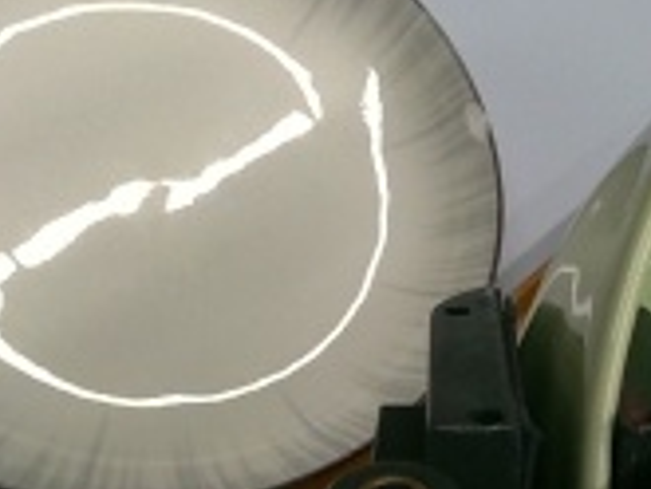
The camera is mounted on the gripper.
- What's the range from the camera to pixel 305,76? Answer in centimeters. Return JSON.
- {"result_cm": 32}
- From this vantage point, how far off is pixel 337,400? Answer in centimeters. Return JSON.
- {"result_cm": 27}
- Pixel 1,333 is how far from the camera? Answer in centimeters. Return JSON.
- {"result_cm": 26}
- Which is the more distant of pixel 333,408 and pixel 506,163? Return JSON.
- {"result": "pixel 506,163"}
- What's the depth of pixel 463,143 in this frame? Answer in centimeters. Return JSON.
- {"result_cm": 30}
